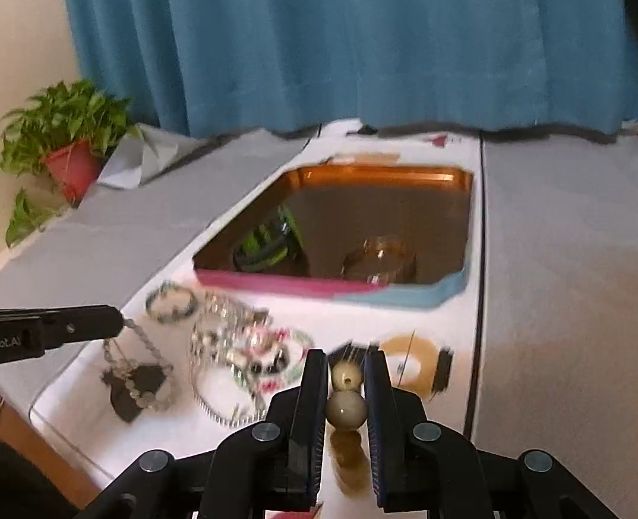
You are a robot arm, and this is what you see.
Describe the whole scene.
A black gripper reaches over a white surface scattered with bracelets and other jewelry, with a shiny tray holding a couple of items just behind them. Grey material covers the areas on either side, and a leafy plant in a reddish pot sits at the left. A blue curtain hangs across the back.

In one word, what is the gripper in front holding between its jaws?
Beads

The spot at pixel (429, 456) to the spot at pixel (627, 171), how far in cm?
about 53.2 centimeters

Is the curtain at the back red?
No, the curtain is blue.

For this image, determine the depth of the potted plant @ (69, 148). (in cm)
about 63.9 centimeters

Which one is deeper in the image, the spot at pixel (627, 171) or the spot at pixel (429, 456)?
the spot at pixel (627, 171)

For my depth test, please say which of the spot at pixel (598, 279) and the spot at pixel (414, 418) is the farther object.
the spot at pixel (598, 279)

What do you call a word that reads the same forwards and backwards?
A palindrome

